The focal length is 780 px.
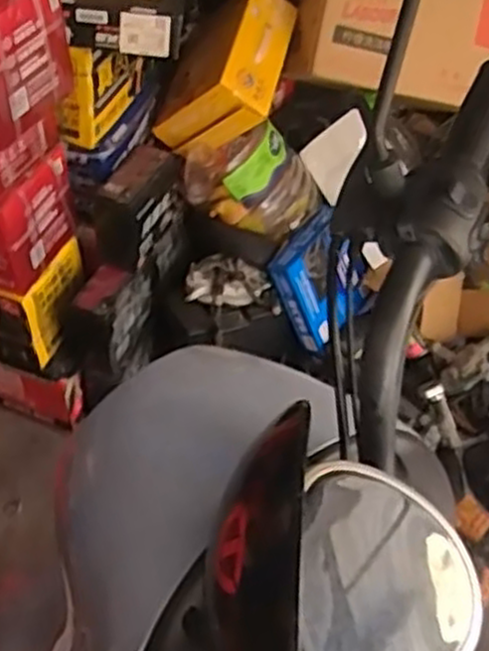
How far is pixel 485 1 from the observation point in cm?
163.4

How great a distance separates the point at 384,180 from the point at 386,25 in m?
1.271

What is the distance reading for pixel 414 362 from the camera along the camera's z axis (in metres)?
1.703

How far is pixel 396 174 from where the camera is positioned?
1.537 feet

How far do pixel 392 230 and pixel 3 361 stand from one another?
1353mm

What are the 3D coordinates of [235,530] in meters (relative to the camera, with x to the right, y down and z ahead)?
(-0.005, 0.101, 0.413)

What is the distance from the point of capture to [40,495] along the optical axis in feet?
5.421

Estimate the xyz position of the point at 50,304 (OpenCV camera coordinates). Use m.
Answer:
(-0.398, -0.048, 1.591)

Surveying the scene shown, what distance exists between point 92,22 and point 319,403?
0.935 meters

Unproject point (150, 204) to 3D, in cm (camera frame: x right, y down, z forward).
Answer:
(-19.0, -24.6, 154.5)

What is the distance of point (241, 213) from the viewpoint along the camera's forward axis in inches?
67.61

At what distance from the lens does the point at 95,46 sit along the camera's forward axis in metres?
1.306

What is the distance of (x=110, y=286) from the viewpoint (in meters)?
1.553

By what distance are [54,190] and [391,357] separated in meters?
1.114

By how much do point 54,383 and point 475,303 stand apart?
37.34 inches

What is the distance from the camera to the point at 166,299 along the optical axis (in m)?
1.787

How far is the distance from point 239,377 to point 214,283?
0.970 m

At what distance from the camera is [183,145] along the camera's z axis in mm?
1605
